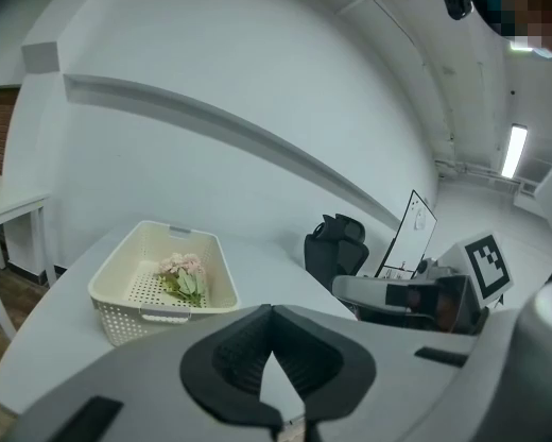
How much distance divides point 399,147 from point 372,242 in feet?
4.714

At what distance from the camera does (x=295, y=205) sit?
1429mm

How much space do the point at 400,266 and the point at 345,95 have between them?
2.154 metres

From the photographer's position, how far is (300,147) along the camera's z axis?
115.6 centimetres

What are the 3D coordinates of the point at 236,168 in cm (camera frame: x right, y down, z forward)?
(-28.4, -38.1, 111.3)

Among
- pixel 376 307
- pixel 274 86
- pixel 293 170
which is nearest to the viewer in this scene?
pixel 376 307

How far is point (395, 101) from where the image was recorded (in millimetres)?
1555

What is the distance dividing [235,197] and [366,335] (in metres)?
1.185

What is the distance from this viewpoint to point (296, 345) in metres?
0.075

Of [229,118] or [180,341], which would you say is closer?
[180,341]

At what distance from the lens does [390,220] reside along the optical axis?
2.319m

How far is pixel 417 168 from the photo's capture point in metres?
2.195

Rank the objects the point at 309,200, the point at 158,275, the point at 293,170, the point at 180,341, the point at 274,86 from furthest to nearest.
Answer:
the point at 309,200 > the point at 293,170 > the point at 274,86 > the point at 158,275 > the point at 180,341

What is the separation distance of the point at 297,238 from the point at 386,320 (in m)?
1.423

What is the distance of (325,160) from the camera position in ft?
4.242

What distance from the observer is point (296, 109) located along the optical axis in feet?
3.453

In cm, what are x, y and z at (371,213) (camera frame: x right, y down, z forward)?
(129.2, -11.9, 200.9)

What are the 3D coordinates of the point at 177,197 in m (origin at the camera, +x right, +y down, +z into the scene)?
(-0.662, -0.168, 0.982)

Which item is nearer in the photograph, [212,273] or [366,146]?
[212,273]

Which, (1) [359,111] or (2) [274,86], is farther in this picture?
(1) [359,111]

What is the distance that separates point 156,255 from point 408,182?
307.7 cm

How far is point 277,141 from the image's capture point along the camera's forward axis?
1150 mm

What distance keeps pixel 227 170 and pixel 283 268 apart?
76.8cm
